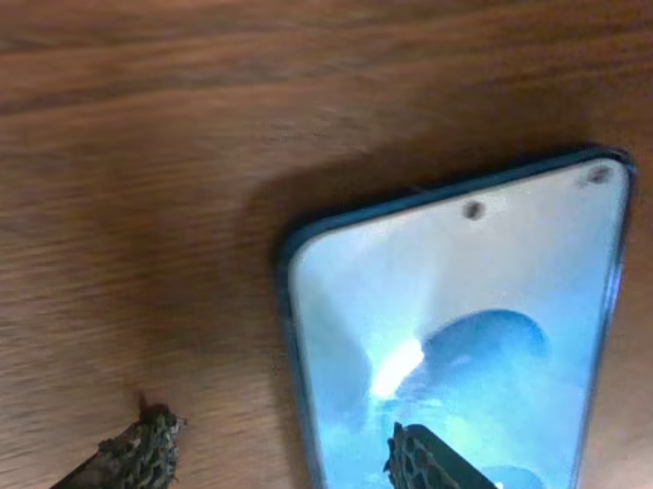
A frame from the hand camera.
1. In 3D, how far are the fingertips from the phone at (447,285)? Use inches. Leave out the unit.
1.7
